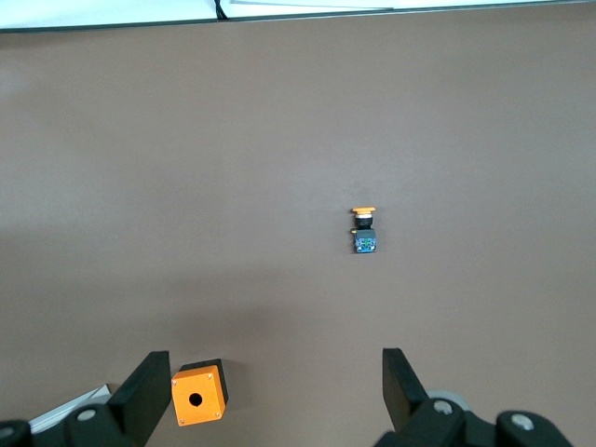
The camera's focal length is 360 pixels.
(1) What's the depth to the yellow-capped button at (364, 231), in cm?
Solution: 60.8
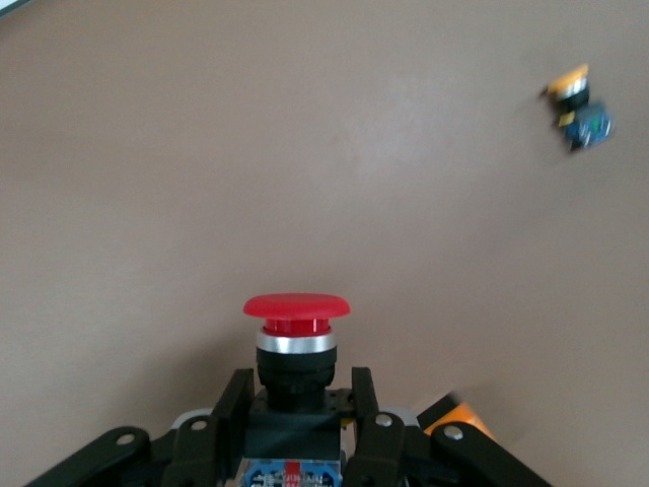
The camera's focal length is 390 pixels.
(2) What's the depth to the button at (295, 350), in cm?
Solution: 13.4
